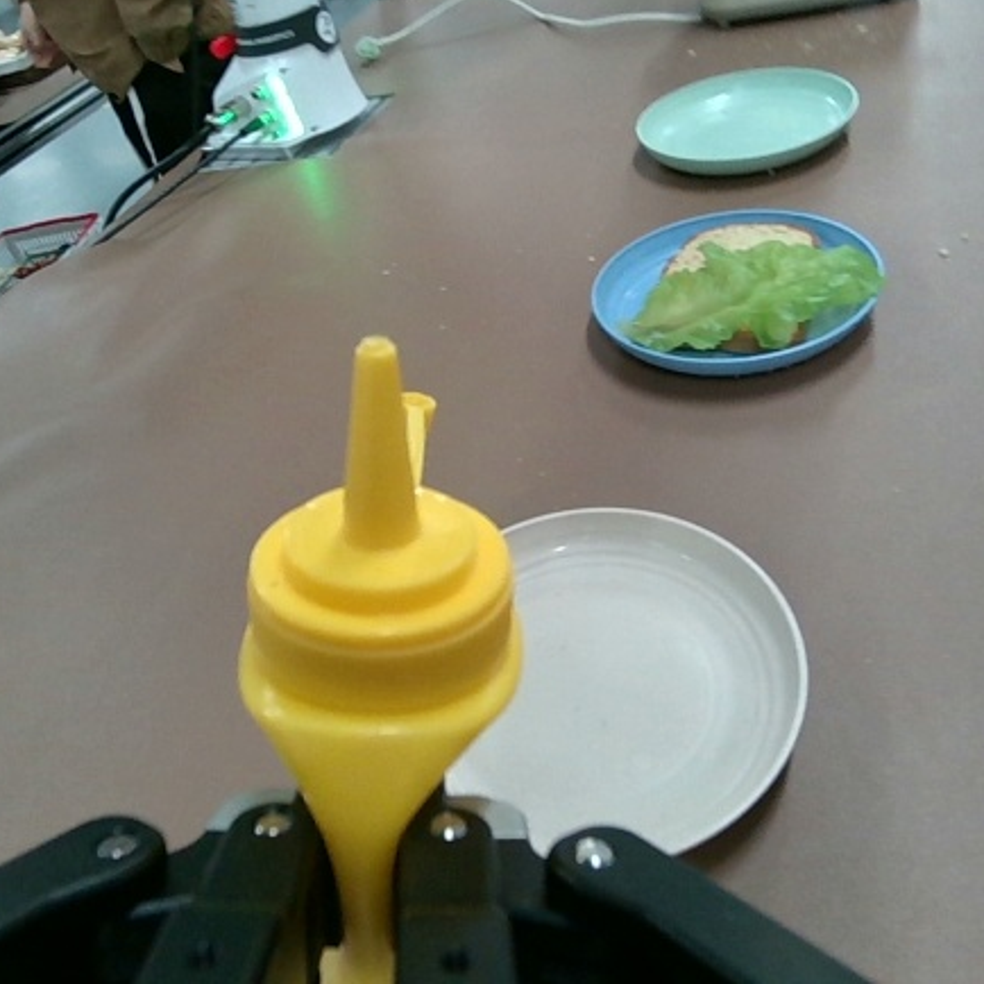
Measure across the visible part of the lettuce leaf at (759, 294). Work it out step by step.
Physical span ≈ 14.7 cm
Edges: (648, 298), (879, 291)
Apparent span = sqrt((879 - 648)^2 + (298 - 291)^2) = 231 px
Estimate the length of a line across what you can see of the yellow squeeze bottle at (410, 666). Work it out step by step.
Physical span ≈ 3.9 cm
Edges: (243, 649), (518, 677)
Apparent span = sqrt((518 - 243)^2 + (677 - 649)^2) = 276 px
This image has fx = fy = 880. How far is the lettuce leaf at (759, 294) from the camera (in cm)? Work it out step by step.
Distance from the camera = focal length * physical span / apparent span = 880 * 14.7 / 231 = 56.0 cm
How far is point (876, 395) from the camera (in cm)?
53.9
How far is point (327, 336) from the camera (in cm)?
75.2
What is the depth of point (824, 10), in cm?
106.1
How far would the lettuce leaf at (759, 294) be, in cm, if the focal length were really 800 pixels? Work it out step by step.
Distance from the camera = focal length * physical span / apparent span = 800 * 14.7 / 231 = 50.9 cm
